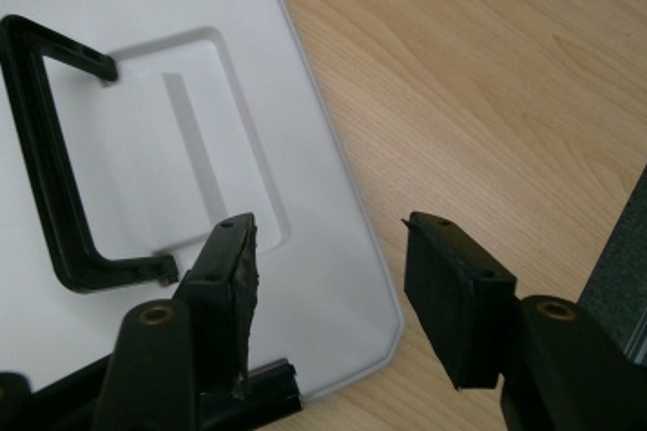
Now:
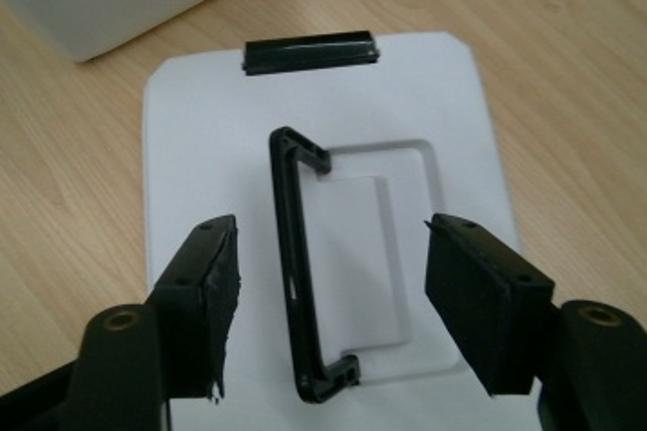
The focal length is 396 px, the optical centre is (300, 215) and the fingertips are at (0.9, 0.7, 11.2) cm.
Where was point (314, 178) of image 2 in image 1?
[97, 84]
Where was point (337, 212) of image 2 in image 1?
[129, 116]
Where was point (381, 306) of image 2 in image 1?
[187, 201]
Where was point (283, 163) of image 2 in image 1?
[11, 53]
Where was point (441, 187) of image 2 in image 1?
[235, 72]
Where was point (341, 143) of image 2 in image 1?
[123, 45]
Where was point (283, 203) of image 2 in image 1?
[16, 93]
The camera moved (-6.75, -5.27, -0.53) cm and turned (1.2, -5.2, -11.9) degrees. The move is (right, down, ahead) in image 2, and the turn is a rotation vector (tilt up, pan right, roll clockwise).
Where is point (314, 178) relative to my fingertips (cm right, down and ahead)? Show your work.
Same point in image 1: (97, 84)
Lens distortion: small
With the camera's turn undone = (97, 84) rotated by (-1.2, 5.2, 11.9) degrees = (170, 64)
Parallax in x = 170 − 314 = -144 px
Pixels from centre = 170 − 300 = -130 px
Depth = (focal length × move right − pixels from centre × move ahead) / parallax = (396 × (-6.75) − (-130) × (-0.53)) / (-144) = (-2673 − 68.9) / (-144) = -2741.9 / (-144) = 19.0 cm
Right of the camera = (x − centre x) × depth / focal length = (314 − 300) × 19.0 / 396 = 0.7 cm
Down from the camera = (y − centre y) × depth / focal length = (178 − 215) × 19.0 / 396 = -1.8 cm
From the fingertips = (right, down, depth) − fingertips = (0.7, -1.8, 19.0) − (0.9, 0.7, 11.2) = (-0.2, -2.5, 7.8) cm
Would the fingertips close on that exact spot? no
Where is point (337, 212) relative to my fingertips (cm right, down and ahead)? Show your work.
Same point in image 1: (129, 116)
Lens distortion: small
With the camera's turn undone = (129, 116) rotated by (-1.2, 5.2, 11.9) degrees = (193, 99)
Parallax in x = 193 − 337 = -144 px
Pixels from centre = 193 − 300 = -107 px
Depth = (focal length × move right − pixels from centre × move ahead) / parallax = (396 × (-6.75) − (-107) × (-0.53)) / (-144) = (-2673 − 56.71) / (-144) = -2729.71 / (-144) = 19.0 cm
Right of the camera = (x − centre x) × depth / focal length = (337 − 300) × 19.0 / 396 = 1.8 cm
Down from the camera = (y − centre y) × depth / focal length = (212 − 215) × 19.0 / 396 = -0.1 cm
From the fingertips = (right, down, depth) − fingertips = (1.8, -0.1, 19.0) − (0.9, 0.7, 11.2) = (0.9, -0.8, 7.8) cm
Would the fingertips close on that exact spot? no
